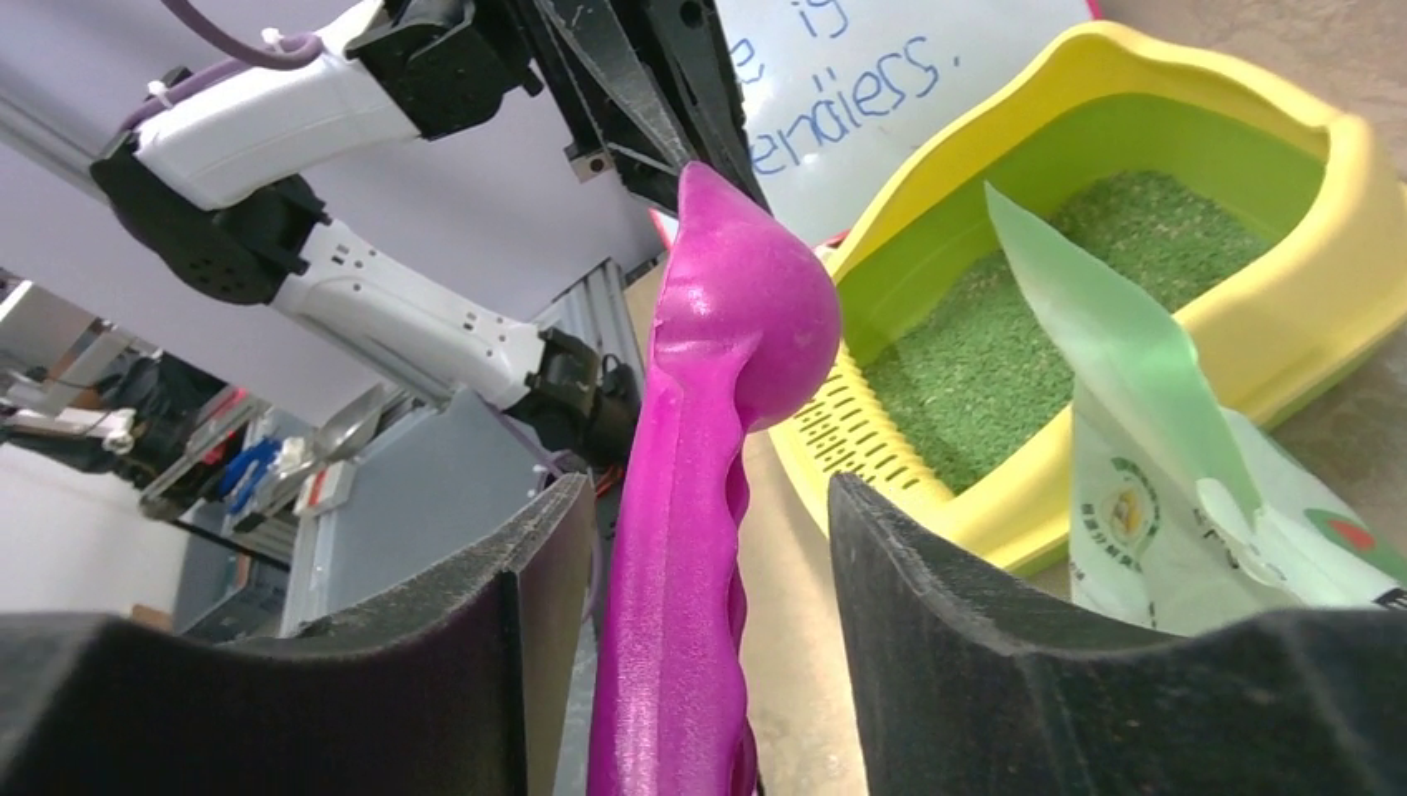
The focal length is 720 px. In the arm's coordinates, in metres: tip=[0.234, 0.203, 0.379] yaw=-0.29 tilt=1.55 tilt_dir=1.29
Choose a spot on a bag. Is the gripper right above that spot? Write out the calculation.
Bag: at (1160, 521)
Spot straight below the gripper: (709, 483)
Error right in the image ≈ 0.081 m
Error up in the image ≈ 0.045 m (measured parallel to the ground, though from here the point appears below the landing spot)
Image right, in the arm's axes = (cos(yaw), sin(yaw)) = (cos(-0.29), sin(-0.29)) = (0.958, -0.286)
Image up, in the arm's axes = (-sin(yaw), cos(yaw)) = (0.286, 0.958)
Move = error right × image right + error up × image up = 0.081 × (0.958, -0.286) + 0.045 × (0.286, 0.958) = (0.090, 0.020) m
New position = tip + move = (0.234, 0.203) + (0.090, 0.020) = (0.324, 0.223) m
Distance to move = √(0.090² + 0.020²) = 0.092 m
Lined up (within 0.02 m)? 0.092 ≥ 0.02, so no
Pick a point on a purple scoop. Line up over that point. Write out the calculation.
Purple scoop: at (745, 335)
Spot straight below the gripper: (709, 483)
Error right in the image ≈ 0.014 m
Error up in the image ≈ 0.030 m
Image right, in the arm's axes = (cos(yaw), sin(yaw)) = (cos(-0.29), sin(-0.29)) = (0.958, -0.286)
Image up, in the arm's axes = (-sin(yaw), cos(yaw)) = (0.286, 0.958)
Move = error right × image right + error up × image up = 0.014 × (0.958, -0.286) + 0.030 × (0.286, 0.958) = (0.022, 0.025) m
New position = tip + move = (0.234, 0.203) + (0.022, 0.025) = (0.256, 0.228) m
Distance to move = √(0.022² + 0.025²) = 0.033 m
Lined up before the move (within 0.02 m)? 0.033 ≥ 0.02, so no
